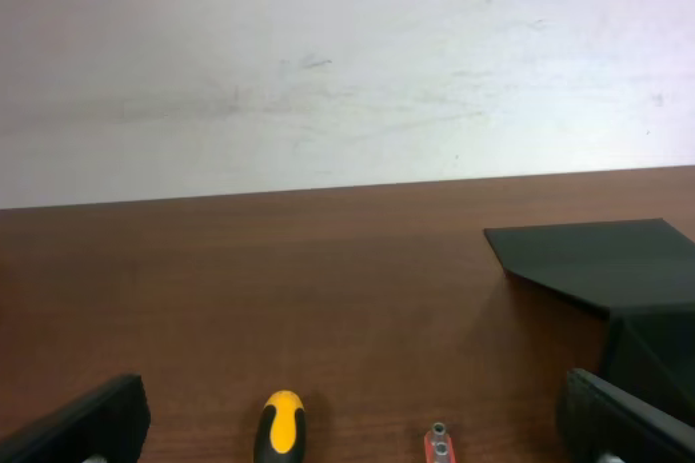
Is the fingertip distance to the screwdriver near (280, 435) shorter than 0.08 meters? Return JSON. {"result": false}
